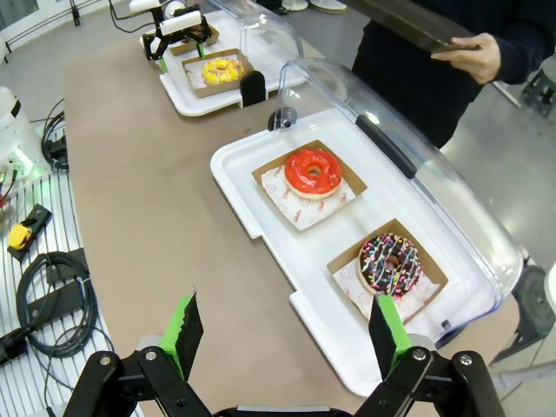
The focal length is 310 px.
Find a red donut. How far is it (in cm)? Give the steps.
Pixel: (314, 171)
Edge pixels: (285, 174), (341, 174)
Span in the image = 341 - 285 = 56 px
Real span ≈ 9.1 cm
Depth = focal length × real span / span in the image = 310 × 9.1 / 56 = 50.4 cm
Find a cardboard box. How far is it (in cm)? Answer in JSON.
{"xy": [431, 269], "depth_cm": 42.5}
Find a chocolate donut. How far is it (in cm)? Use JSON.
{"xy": [388, 269], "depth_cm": 41.4}
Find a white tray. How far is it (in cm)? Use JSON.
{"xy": [334, 321], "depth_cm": 40.5}
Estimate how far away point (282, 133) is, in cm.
56.0
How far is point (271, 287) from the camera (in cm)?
43.5
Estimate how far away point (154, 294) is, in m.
0.420
